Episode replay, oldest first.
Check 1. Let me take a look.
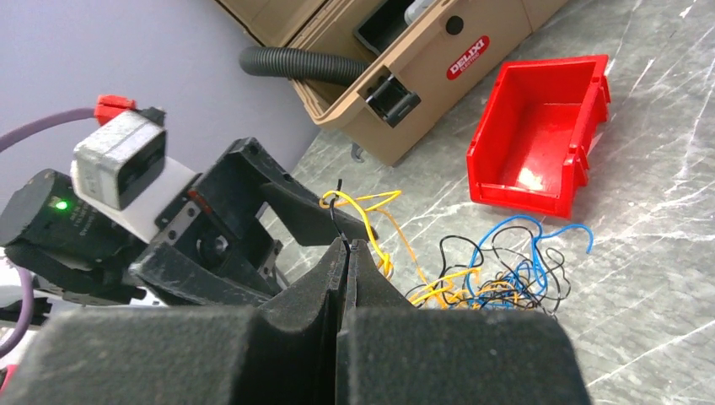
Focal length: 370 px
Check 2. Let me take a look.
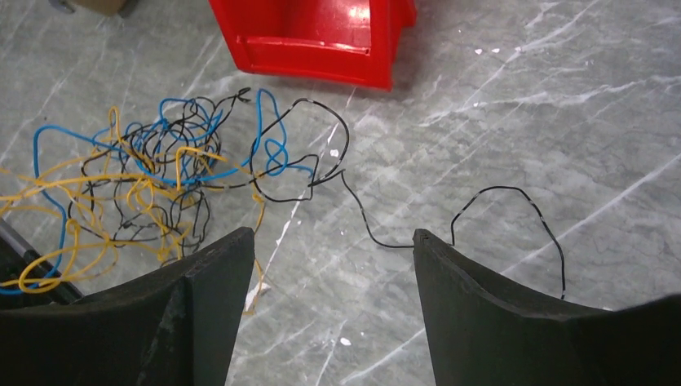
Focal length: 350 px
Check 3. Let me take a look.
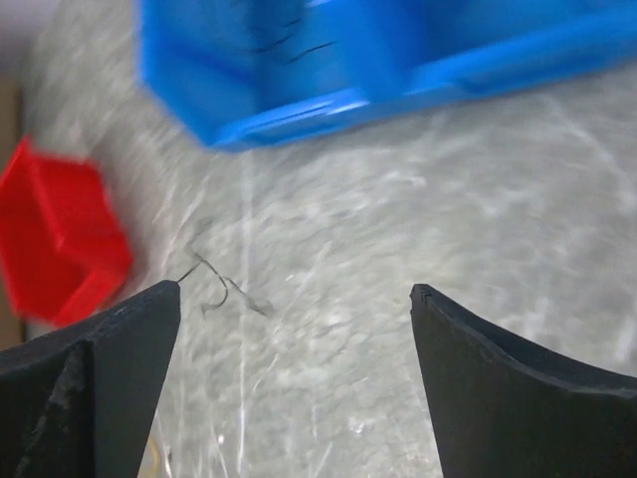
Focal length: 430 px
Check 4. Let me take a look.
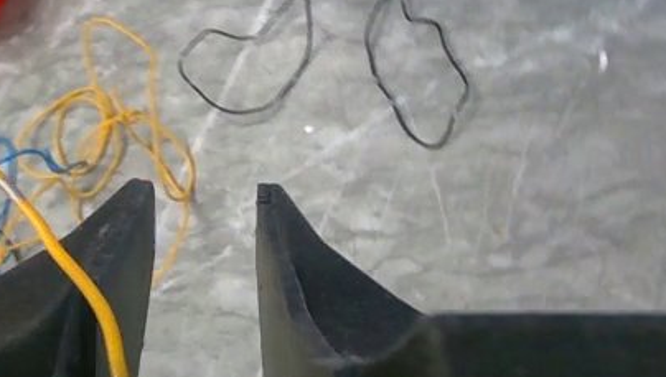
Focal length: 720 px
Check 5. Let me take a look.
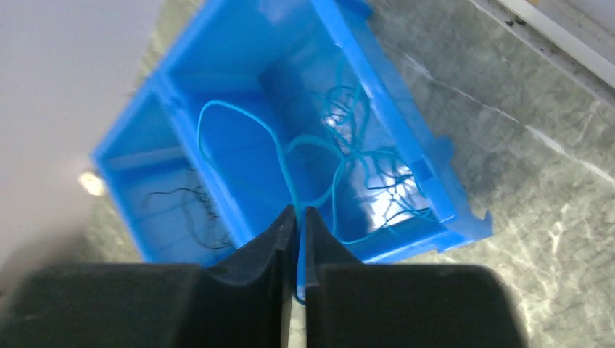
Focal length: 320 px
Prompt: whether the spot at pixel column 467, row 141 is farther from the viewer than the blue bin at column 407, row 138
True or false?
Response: True.

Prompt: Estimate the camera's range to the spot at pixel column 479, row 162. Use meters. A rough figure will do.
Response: 0.26 m.

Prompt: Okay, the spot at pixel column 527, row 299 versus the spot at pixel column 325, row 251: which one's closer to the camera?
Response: The spot at pixel column 325, row 251.

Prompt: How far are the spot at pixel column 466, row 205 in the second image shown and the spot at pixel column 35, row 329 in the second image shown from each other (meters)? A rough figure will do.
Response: 0.23 m.

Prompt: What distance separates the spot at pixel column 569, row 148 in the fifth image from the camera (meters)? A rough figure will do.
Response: 0.23 m.

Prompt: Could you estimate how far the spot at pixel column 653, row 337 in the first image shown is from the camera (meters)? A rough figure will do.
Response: 0.34 m.

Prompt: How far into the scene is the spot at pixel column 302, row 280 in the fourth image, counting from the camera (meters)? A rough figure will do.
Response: 0.09 m.

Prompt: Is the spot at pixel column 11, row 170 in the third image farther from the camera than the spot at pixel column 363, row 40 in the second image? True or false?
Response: True.

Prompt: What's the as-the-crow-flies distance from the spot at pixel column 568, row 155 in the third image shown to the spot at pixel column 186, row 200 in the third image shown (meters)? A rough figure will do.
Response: 0.32 m.

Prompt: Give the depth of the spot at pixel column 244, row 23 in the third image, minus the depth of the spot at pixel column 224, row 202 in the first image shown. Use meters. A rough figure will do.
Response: 0.11 m.

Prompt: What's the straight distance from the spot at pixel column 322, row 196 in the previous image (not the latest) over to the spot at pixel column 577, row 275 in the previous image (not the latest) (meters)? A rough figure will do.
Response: 0.11 m.

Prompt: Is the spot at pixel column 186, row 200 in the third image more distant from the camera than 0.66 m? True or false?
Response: False.

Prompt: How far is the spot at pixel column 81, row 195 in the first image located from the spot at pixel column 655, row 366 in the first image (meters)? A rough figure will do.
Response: 0.47 m.

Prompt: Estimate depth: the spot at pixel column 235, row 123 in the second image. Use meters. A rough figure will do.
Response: 0.30 m.

